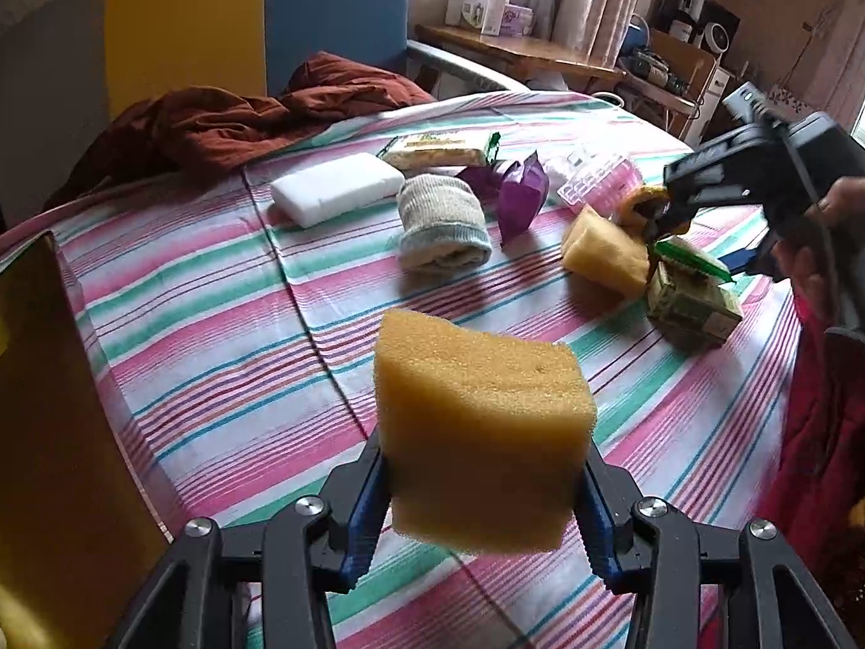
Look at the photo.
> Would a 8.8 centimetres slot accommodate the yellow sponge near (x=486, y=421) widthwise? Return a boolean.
True
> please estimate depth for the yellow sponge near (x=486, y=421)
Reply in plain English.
The picture puts the yellow sponge near (x=486, y=421) at a depth of 8.6 centimetres.
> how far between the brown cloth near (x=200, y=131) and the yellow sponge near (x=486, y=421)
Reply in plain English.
The distance of the brown cloth near (x=200, y=131) from the yellow sponge near (x=486, y=421) is about 34.9 centimetres.
